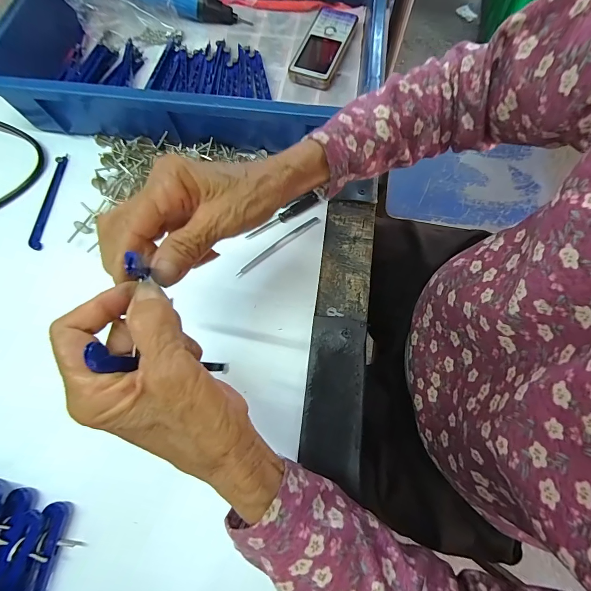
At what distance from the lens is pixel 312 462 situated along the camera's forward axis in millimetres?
260

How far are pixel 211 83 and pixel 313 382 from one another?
39.7cm

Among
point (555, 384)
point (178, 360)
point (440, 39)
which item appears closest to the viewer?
point (178, 360)

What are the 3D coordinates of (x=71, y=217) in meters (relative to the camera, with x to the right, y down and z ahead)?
(-0.254, -0.089, 0.363)

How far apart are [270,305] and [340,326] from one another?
2.91 inches

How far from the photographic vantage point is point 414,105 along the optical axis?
0.248m

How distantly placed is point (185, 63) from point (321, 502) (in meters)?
0.510

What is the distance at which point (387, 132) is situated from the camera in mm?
242

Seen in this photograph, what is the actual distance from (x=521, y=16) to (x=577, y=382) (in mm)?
225

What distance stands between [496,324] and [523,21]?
0.198m

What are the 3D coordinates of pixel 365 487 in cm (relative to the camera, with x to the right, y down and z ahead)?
(7.3, 20.0, 33.3)

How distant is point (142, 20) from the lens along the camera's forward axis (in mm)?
444

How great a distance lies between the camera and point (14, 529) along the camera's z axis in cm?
25.1

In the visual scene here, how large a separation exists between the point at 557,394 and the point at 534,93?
0.187 metres

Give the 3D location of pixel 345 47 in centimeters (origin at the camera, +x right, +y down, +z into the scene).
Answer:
(6.8, -33.4, 43.1)

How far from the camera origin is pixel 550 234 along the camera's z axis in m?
0.190

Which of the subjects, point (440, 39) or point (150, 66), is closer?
point (150, 66)

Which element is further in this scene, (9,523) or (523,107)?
(9,523)

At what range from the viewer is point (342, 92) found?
0.407m

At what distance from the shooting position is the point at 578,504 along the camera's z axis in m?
0.164

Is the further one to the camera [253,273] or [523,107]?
[253,273]

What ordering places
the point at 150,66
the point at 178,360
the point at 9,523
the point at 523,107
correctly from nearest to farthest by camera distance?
the point at 178,360 → the point at 523,107 → the point at 9,523 → the point at 150,66

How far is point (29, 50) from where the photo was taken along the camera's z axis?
18.78 inches
